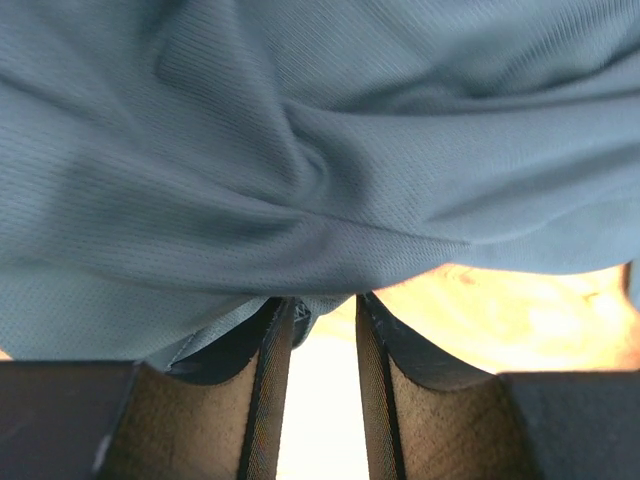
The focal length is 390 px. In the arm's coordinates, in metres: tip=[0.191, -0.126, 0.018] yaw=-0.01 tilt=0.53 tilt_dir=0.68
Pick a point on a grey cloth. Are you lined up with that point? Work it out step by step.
Grey cloth: pixel (210, 157)
Where the gripper would land: (323, 296)
Gap right in the picture ≈ -0.035 m
Gap up in the picture ≈ 0.061 m
Picture right, in the arm's axes = (cos(yaw), sin(yaw)) = (cos(-0.01), sin(-0.01)) = (1.000, -0.010)
Picture up, in the arm's axes = (-sin(yaw), cos(yaw)) = (0.010, 1.000)
Move = gap right * picture right + gap up * picture up = -0.035 * (1.000, -0.010) + 0.061 * (0.010, 1.000) = (-0.034, 0.061) m
Goal = tip + move = (0.191, -0.126) + (-0.034, 0.061) = (0.157, -0.065) m
Length of the move = sqrt((-0.034)^2 + 0.061^2) = 0.070 m
Lined up (within 0.02 m)? 0.070 >= 0.02, so no
